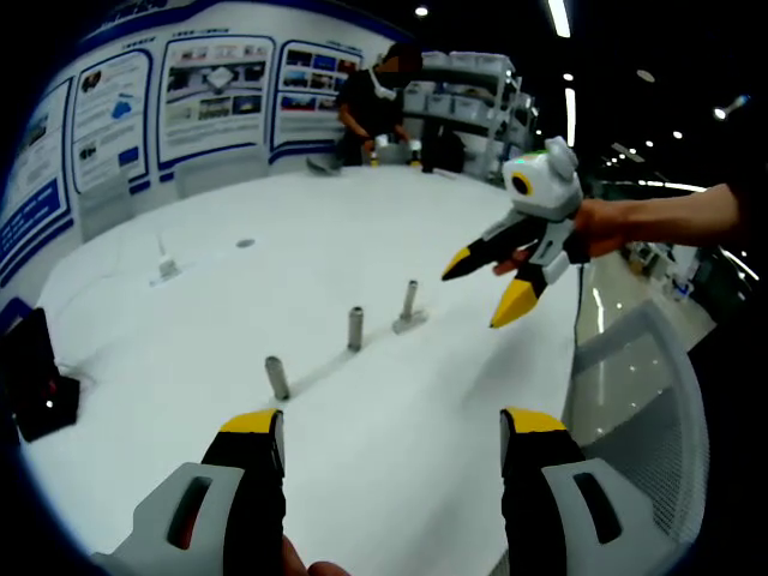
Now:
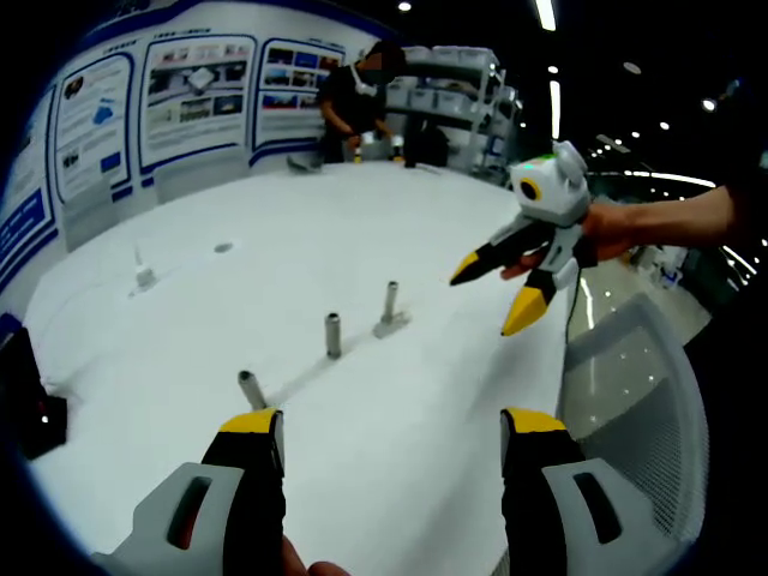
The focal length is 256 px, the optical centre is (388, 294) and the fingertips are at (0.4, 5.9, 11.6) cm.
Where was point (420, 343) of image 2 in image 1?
[436, 340]
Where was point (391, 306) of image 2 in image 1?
[410, 304]
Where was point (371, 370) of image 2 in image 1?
[389, 363]
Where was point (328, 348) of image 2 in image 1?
[349, 341]
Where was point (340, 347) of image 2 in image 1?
[361, 340]
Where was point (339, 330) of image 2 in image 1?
[361, 324]
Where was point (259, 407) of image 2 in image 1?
[280, 396]
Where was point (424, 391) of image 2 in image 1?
[438, 386]
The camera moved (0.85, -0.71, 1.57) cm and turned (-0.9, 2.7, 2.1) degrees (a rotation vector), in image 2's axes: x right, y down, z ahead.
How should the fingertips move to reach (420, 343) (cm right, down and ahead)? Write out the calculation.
Same point in image 1: (436, 340)
Lens distortion: small
Corrected for the turn = (436, 340) rotated by (0.9, -2.7, -2.1) degrees = (425, 334)
Parallax in y = 334 - 343 = -9 px, too small to triangulate
Depth ≈ 30.6 cm
Right of the camera ≈ 4.0 cm
Down from the camera ≈ 6.0 cm
Offset = (right, down, depth) - fingertips = (4.0, 6.0, 30.6) - (0.4, 5.9, 11.6) = (3.6, 0.1, 19.0) cm
Between the fingers? no
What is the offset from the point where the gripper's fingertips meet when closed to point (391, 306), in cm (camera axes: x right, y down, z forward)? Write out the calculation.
Same point in image 1: (410, 304)
Lens distortion: small
Corrected for the turn = (410, 304) rotated by (0.9, -2.7, -2.1) degrees = (398, 299)
Parallax in x = 398 - 391 = 7 px, too small to triangulate
Depth ≈ 31.2 cm
Right of the camera = (x - centre x) × depth / focal length = (391 - 388) × 31.2 / 256 = 0.4 cm
Down from the camera = (y - centre y) × depth / focal length = (306 - 294) × 31.2 / 256 = 1.5 cm
Offset = (right, down, depth) - fingertips = (0.4, 1.5, 31.2) - (0.4, 5.9, 11.6) = (0.0, -4.4, 19.6) cm
Between the fingers? no
